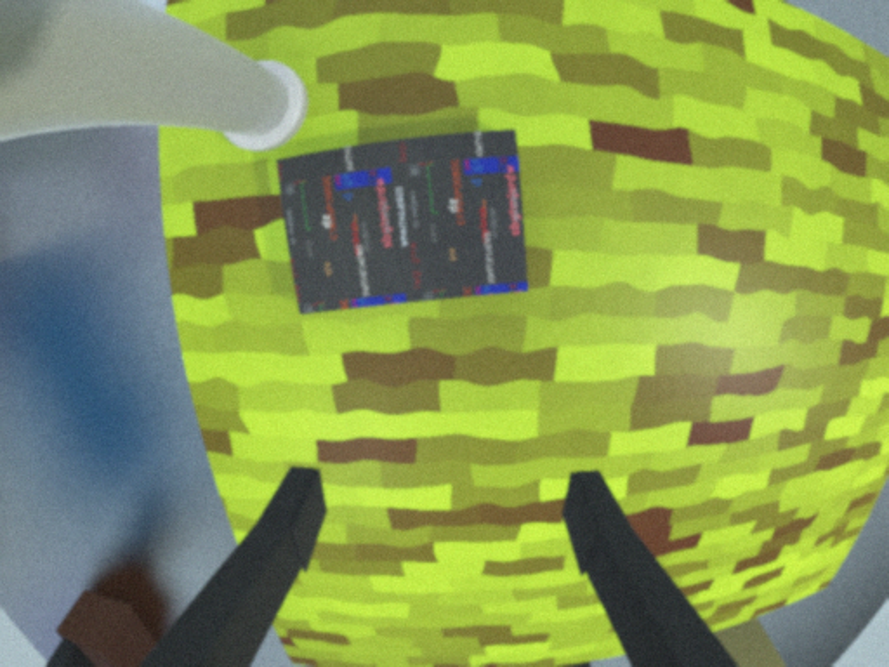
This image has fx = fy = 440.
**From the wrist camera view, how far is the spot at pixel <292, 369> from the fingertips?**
35.0 cm

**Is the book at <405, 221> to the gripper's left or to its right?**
Left

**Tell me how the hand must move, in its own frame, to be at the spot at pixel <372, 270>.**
6.7 cm left, then 2.4 cm up, then 26.7 cm forward

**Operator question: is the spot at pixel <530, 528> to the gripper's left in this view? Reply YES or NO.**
NO

